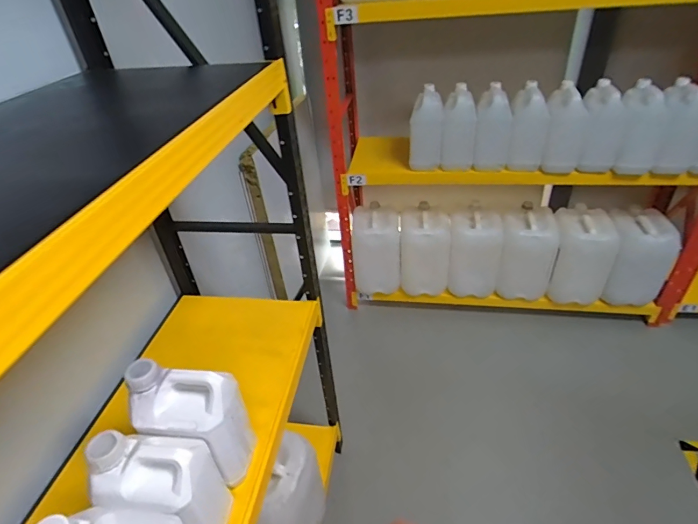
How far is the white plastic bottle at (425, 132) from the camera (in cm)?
167.7
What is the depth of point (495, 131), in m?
1.568
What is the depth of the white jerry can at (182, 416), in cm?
68.9
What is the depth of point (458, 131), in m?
1.599
